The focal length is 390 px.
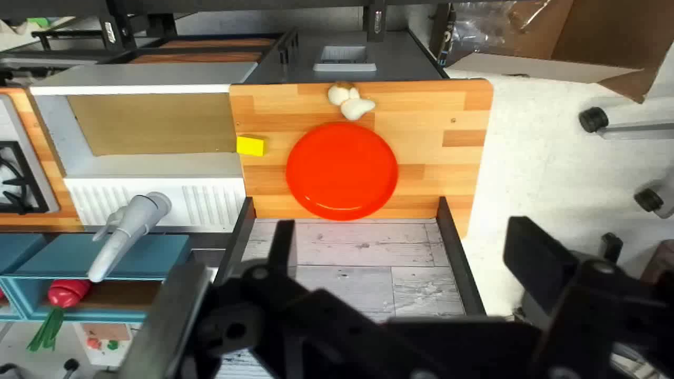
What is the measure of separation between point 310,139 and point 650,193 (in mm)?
1192

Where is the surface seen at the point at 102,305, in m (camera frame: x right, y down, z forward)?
(-0.393, 0.192, 0.648)

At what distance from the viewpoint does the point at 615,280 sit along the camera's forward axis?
11.2 centimetres

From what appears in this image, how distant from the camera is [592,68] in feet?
2.59

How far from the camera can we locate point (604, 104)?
1.12 metres

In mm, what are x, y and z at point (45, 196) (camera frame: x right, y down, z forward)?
(-543, 11, 718)

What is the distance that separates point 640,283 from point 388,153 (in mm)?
513

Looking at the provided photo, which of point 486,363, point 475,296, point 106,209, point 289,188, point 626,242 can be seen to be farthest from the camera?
point 626,242

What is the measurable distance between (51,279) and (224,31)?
76.4 centimetres

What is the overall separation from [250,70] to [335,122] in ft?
0.61

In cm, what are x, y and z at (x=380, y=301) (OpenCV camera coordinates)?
(6.0, 15.4, 53.7)

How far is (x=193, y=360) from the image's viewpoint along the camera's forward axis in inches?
3.42

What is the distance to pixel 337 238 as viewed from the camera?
2.154ft

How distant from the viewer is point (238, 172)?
69.4 centimetres

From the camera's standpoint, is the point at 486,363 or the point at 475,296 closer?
the point at 486,363

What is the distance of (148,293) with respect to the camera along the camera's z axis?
0.66 meters

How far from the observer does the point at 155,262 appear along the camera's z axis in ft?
2.10

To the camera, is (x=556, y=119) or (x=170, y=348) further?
(x=556, y=119)

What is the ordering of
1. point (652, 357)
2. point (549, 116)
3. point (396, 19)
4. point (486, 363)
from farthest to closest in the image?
point (549, 116)
point (396, 19)
point (652, 357)
point (486, 363)

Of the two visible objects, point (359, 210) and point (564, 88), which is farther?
point (564, 88)

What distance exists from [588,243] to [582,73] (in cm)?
79.1

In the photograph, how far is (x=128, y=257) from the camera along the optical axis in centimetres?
65.1

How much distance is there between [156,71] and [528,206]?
1.19 meters
